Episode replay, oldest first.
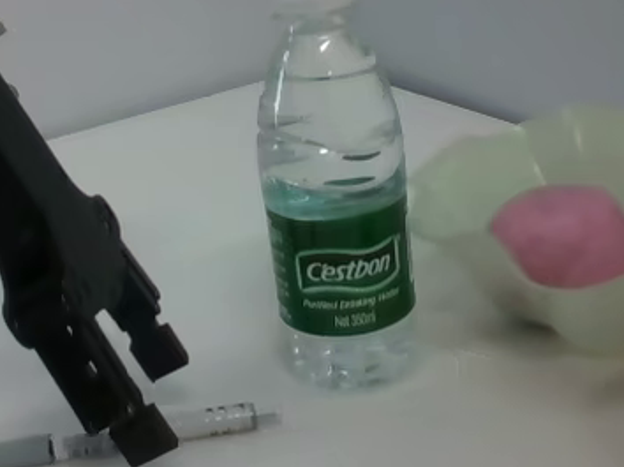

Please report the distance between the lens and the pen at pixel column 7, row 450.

43.0 cm

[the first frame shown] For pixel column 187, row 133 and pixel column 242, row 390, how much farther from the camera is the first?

35.7 cm

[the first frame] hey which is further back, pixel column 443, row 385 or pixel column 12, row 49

pixel column 12, row 49

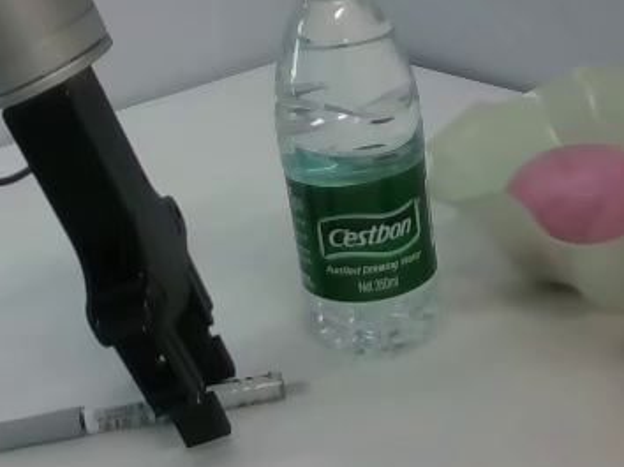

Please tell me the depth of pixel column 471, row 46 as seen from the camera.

80.6 cm

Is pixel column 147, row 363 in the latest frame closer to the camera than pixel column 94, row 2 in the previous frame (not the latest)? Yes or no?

yes

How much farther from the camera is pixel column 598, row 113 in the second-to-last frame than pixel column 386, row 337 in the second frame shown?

12.7 cm

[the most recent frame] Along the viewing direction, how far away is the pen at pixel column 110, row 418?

43.7 cm

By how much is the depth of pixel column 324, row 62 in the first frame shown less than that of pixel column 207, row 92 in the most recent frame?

48.0 cm

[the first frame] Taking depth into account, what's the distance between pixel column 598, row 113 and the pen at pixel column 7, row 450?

35.3 cm

